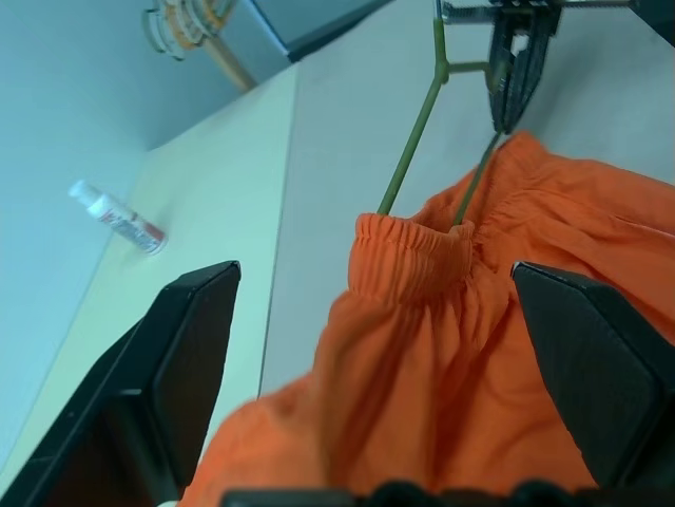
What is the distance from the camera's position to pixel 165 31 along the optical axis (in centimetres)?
63.2

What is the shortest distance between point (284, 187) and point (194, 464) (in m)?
0.455

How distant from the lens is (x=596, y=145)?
0.300 meters

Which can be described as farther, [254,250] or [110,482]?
[254,250]

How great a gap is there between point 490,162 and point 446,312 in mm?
141

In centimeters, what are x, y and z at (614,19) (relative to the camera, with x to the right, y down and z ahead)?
(24.7, -20.7, 36.5)

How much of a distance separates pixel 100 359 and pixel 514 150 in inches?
11.94

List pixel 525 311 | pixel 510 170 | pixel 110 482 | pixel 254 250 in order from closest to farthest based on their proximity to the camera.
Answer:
pixel 110 482, pixel 525 311, pixel 510 170, pixel 254 250

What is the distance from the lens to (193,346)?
0.073m

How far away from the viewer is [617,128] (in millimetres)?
299

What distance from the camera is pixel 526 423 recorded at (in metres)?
0.211

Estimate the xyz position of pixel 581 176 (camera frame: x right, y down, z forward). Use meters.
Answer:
(0.157, -0.049, 0.264)

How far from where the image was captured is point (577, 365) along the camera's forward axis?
7.8cm

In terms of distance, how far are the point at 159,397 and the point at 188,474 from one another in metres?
0.020

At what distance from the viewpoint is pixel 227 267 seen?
0.096m

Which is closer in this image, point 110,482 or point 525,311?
point 110,482

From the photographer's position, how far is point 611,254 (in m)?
0.233

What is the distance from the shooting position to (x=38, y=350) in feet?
1.848

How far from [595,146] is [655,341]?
28.6cm

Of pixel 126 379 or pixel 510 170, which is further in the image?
pixel 510 170

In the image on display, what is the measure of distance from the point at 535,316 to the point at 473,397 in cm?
14.8

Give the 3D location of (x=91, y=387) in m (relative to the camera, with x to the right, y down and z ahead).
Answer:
(-0.037, 0.020, 0.062)

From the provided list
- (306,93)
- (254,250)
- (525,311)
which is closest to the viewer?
(525,311)
